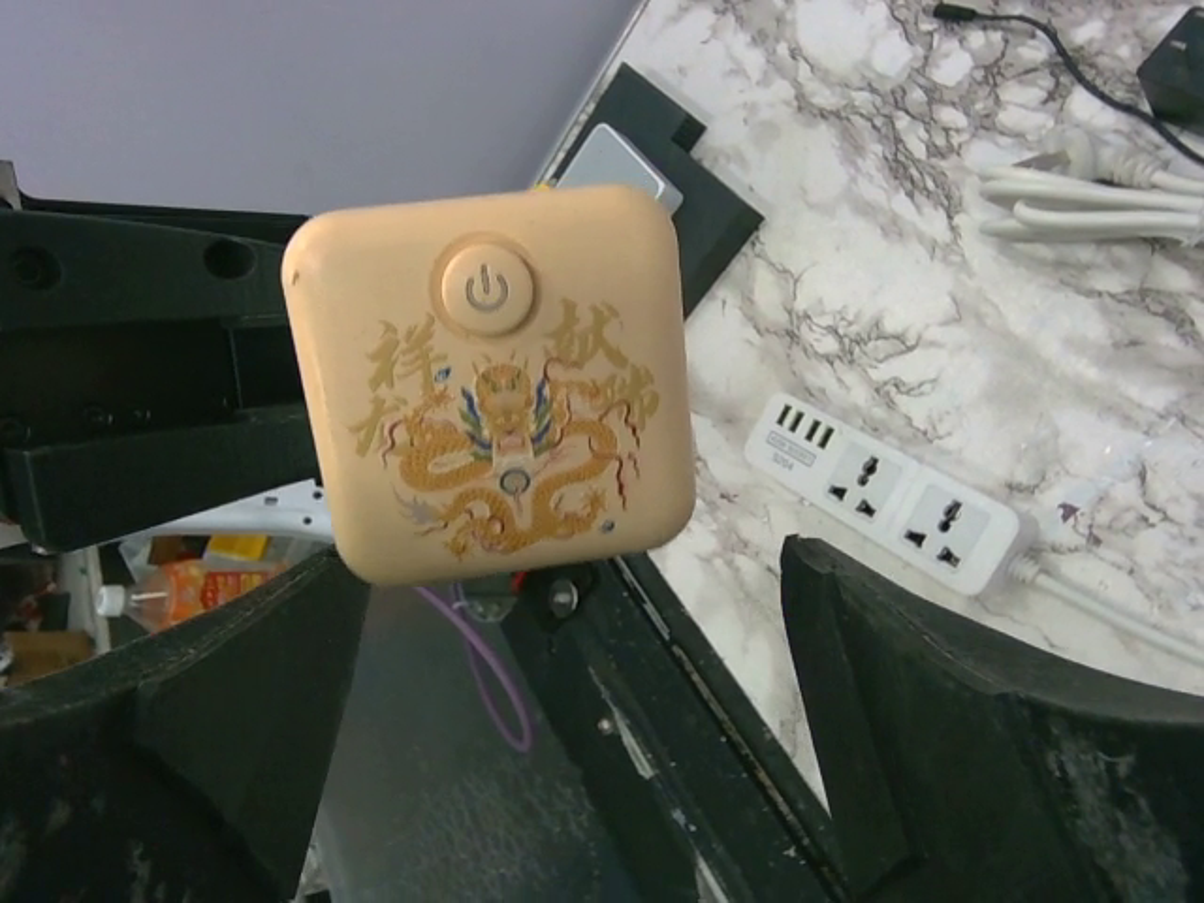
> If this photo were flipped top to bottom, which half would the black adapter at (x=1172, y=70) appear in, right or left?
right
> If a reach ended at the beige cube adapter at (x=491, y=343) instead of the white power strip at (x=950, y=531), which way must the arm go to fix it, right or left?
right
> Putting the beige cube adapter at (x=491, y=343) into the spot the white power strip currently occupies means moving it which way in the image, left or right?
right
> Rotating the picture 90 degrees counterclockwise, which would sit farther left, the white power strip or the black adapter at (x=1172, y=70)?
the black adapter
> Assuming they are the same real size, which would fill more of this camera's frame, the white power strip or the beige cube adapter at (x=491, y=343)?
the beige cube adapter
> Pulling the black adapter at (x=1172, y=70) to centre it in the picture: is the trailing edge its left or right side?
right
